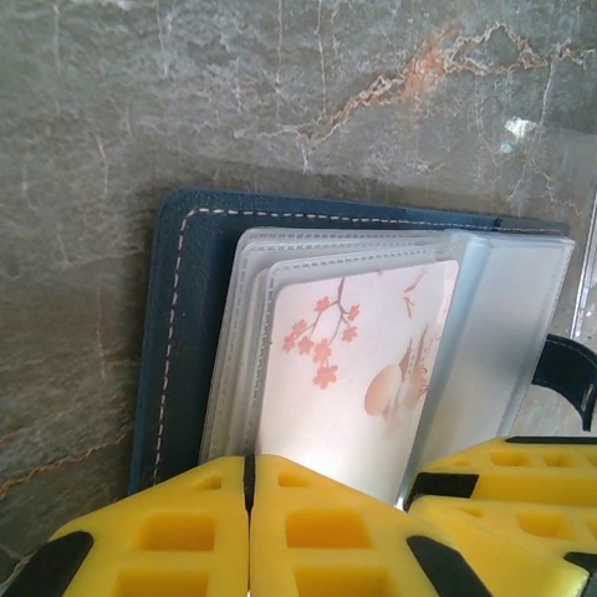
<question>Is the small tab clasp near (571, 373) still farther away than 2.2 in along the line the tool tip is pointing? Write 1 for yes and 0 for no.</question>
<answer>1</answer>
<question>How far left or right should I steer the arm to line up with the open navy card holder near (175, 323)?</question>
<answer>12 mm left</answer>
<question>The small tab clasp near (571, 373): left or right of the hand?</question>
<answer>Right</answer>
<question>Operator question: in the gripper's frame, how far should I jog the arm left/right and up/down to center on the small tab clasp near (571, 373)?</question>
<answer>115 mm right, 27 mm down</answer>
